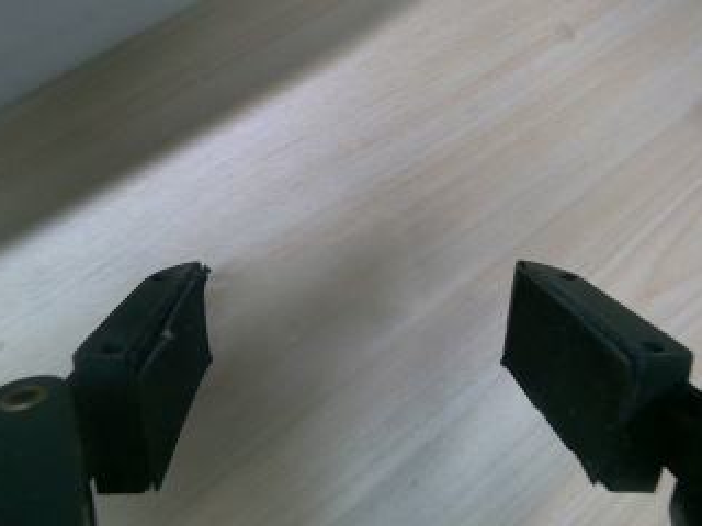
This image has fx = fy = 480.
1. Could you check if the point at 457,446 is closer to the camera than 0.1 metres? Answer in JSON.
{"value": false}
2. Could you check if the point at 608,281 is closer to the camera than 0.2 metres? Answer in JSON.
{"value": true}
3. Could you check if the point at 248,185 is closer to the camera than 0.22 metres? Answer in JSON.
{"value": true}
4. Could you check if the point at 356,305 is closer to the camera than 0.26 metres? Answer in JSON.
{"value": true}
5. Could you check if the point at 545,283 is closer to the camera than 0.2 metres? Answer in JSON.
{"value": true}
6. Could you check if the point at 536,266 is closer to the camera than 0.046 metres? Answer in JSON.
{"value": false}
